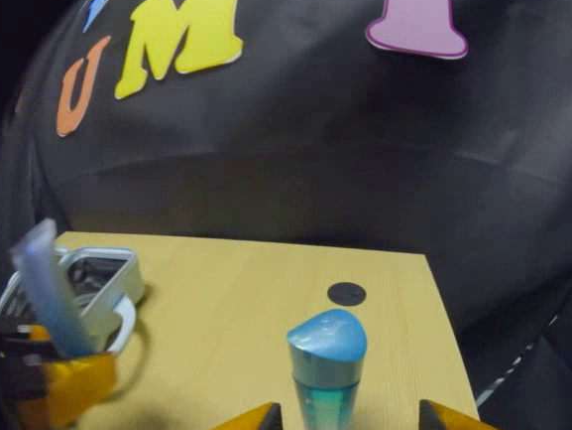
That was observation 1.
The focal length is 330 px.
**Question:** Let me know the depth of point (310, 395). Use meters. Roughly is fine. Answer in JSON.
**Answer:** {"estimate_m": 0.13}

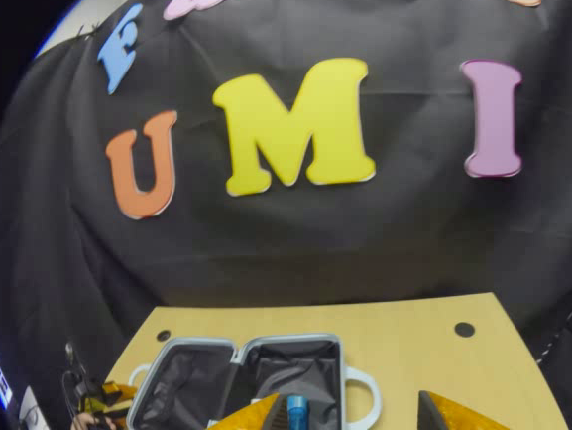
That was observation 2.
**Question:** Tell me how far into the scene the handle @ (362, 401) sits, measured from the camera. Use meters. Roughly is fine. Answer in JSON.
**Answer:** {"estimate_m": 0.42}

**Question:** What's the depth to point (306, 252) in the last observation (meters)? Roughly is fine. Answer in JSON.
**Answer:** {"estimate_m": 0.70}

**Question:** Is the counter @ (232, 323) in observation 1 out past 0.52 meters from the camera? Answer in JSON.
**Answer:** {"estimate": false}

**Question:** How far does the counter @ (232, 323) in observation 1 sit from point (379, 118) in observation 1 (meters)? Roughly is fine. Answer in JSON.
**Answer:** {"estimate_m": 0.40}

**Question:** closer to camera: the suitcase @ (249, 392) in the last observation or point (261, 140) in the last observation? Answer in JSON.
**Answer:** {"estimate": "suitcase @ (249, 392) in the last observation"}

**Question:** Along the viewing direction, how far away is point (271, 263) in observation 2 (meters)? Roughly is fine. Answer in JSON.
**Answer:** {"estimate_m": 0.74}

